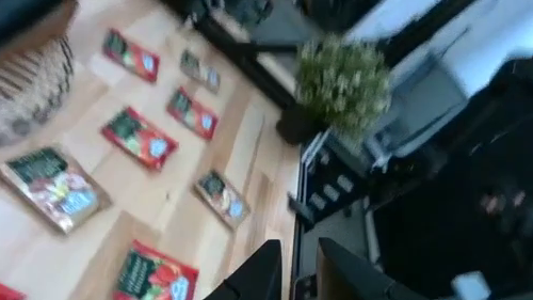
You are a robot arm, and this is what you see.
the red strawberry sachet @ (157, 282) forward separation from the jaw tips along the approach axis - 0.179 m
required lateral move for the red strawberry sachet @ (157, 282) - Left
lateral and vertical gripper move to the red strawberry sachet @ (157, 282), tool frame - Left 0.116 m, down 0.131 m
